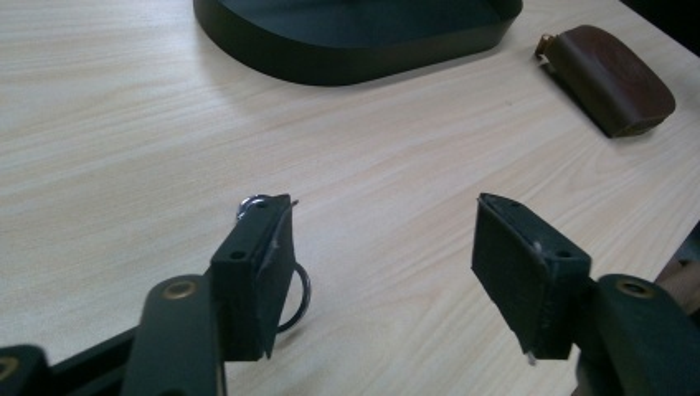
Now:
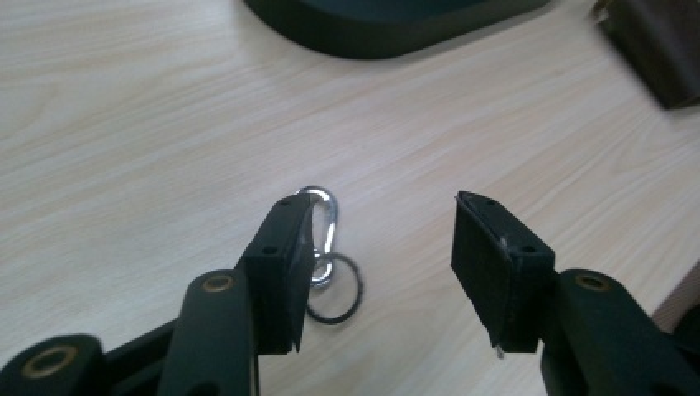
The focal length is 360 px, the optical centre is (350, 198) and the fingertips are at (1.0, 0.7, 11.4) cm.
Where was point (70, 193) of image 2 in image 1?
out of view
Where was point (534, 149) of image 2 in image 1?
[489, 168]
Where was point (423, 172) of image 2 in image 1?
[379, 186]
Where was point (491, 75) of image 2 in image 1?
[444, 103]
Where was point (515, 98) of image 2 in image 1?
[469, 123]
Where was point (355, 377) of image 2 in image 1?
[303, 395]
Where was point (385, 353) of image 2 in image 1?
[337, 369]
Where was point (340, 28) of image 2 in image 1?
[296, 53]
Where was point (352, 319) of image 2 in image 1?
[299, 331]
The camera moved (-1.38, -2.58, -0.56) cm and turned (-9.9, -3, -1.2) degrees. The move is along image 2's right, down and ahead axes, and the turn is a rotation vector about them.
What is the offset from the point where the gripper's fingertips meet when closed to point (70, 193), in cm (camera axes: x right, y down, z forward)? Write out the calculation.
In image 1: out of view, so can't triangulate
Depth by eye ≈ 15.2 cm
Right of the camera ≈ -12.0 cm
Down from the camera ≈ -0.2 cm
From the fingertips = (right, down, depth) - fingertips = (-12.0, -0.2, 15.2) - (1.0, 0.7, 11.4) = (-13.0, -0.9, 3.8) cm
Between the fingers? no
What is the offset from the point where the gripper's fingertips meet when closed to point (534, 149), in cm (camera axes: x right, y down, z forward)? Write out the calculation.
In image 1: (489, 168)
Lens distortion: small
Corrected for the turn = (489, 168) rotated by (9.9, 3, 1.2) degrees = (517, 106)
Parallax in y = 106 - 149 = -43 px
Pixels from centre = 106 - 198 = -92 px
Depth = (focal length · move down - pixels from centre · move ahead) / parallax = (360 · (-2.58) - (-92) · (-0.56)) / (-43) = (-928.8 - 51.52) / (-43) = -980.32 / (-43) = 22.8 cm
Right of the camera = (x - centre x) · depth / focal length = (534 - 350) · 22.8 / 360 = 11.7 cm
Down from the camera = (y - centre y) · depth / focal length = (149 - 198) · 22.8 / 360 = -3.1 cm
From the fingertips = (right, down, depth) - fingertips = (11.7, -3.1, 22.8) - (1.0, 0.7, 11.4) = (10.7, -3.8, 11.4) cm
Between the fingers? no
